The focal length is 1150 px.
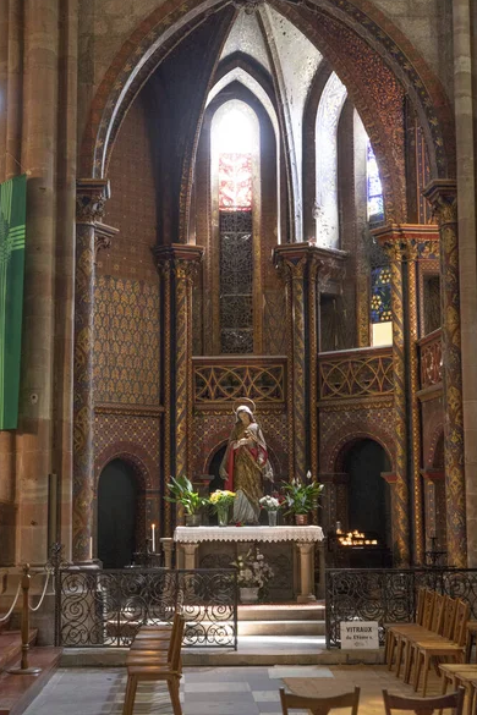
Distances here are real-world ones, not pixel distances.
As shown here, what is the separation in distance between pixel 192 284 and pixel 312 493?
729 cm

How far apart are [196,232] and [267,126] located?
10.0ft

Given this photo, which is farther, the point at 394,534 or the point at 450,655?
the point at 394,534

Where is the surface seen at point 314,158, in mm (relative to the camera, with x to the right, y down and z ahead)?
(1718, -4481, 25924)

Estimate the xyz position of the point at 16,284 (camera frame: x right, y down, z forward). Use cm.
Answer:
(-302, -100, 1566)

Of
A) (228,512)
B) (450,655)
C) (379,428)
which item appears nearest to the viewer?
(450,655)

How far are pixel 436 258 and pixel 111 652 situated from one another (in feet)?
38.6

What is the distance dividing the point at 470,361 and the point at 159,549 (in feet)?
31.4

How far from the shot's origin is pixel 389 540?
81.0 feet

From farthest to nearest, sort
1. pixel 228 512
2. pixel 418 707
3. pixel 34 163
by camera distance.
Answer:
pixel 228 512, pixel 34 163, pixel 418 707

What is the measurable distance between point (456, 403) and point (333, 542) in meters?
7.59

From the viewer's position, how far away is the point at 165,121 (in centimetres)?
2572

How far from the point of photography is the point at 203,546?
1878 centimetres

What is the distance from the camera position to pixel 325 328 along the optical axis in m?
26.2

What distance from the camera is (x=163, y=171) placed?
2569 cm

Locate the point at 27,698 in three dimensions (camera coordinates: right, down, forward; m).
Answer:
(-2.04, 3.31, 11.17)

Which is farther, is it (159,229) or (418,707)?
(159,229)

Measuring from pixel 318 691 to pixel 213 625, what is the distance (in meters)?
5.72

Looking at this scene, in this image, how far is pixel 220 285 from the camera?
1054 inches

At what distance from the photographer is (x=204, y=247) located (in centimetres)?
2649

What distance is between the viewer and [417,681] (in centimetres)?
1169

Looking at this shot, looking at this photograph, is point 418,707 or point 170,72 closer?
point 418,707

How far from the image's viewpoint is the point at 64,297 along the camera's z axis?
1636 cm
